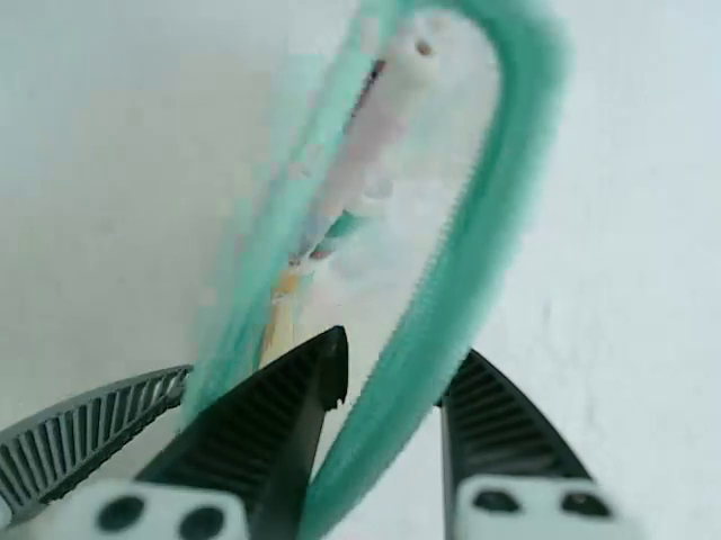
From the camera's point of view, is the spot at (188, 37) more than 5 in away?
yes

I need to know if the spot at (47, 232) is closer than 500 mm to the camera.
yes

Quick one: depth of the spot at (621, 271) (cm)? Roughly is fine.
roughly 29 cm

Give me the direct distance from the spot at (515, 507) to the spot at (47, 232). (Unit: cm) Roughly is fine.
roughly 31 cm

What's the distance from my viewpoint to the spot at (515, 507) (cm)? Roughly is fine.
roughly 7 cm

